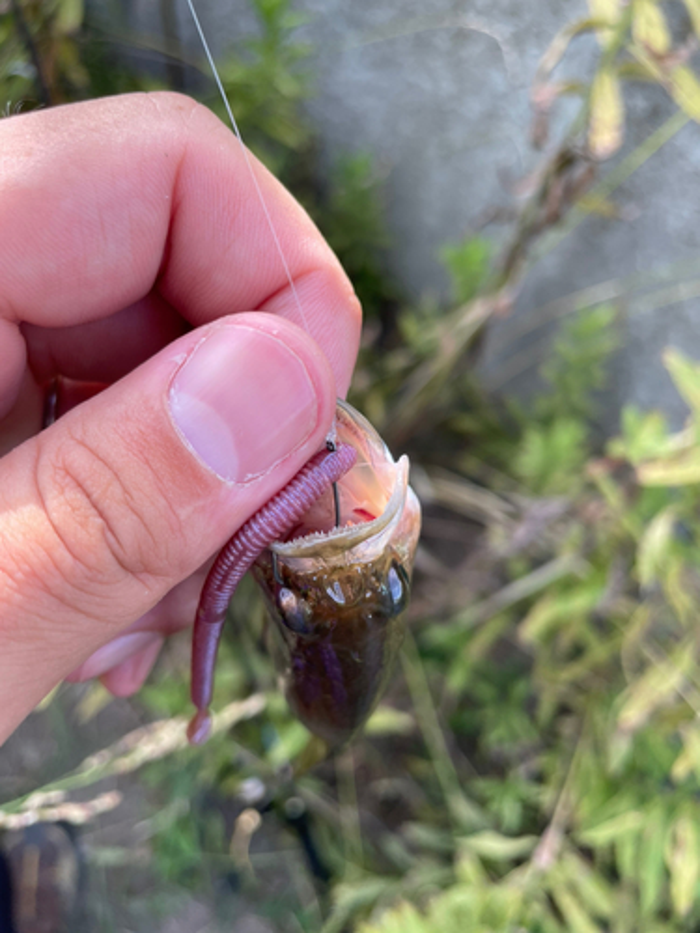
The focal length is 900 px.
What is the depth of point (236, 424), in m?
0.099
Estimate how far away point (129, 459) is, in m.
0.095
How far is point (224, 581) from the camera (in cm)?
10.2
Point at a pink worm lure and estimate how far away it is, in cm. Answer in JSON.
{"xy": [243, 560], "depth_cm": 10.1}
